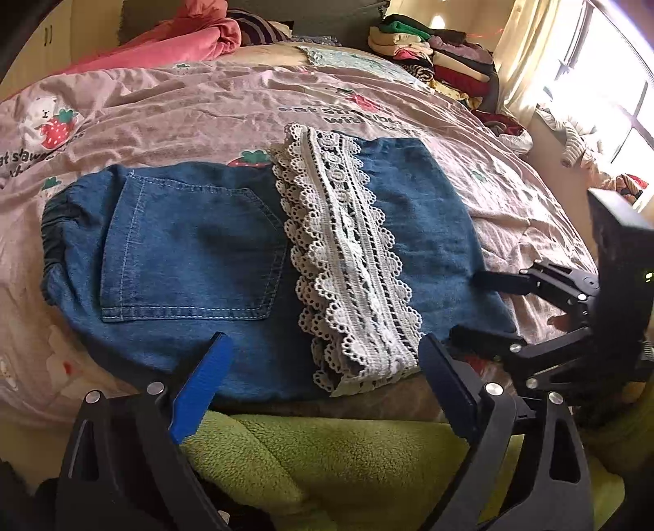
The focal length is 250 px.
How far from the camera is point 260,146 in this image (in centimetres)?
23.8

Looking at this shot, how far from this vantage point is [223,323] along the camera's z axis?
0.407 feet

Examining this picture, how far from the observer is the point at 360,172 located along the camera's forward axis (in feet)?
0.641

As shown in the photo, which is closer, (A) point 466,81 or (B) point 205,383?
(B) point 205,383

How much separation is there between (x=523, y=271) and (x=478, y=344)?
0.305 feet

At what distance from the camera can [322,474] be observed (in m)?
0.081

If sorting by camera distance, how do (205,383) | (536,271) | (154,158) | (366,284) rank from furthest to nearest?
1. (154,158)
2. (536,271)
3. (366,284)
4. (205,383)

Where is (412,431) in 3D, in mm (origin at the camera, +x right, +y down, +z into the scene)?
(48, 89, 110)

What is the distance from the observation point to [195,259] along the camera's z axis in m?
0.136

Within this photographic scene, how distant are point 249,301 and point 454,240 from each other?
0.172 meters

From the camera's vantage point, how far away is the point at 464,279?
0.606 feet

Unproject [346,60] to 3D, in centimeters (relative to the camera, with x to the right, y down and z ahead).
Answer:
(9.8, -92.6, 82.6)

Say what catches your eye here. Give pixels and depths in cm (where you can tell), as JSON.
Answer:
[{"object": "white lace band", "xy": [348, 261]}, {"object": "pink quilt", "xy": [171, 41]}, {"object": "pink strawberry-print bed cover", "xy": [204, 106], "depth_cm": 27.1}]

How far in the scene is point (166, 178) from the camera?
0.484 ft

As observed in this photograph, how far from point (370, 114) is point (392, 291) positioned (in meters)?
0.328

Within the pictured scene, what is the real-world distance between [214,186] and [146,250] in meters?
0.072

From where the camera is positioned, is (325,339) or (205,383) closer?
(205,383)

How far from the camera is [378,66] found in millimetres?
879
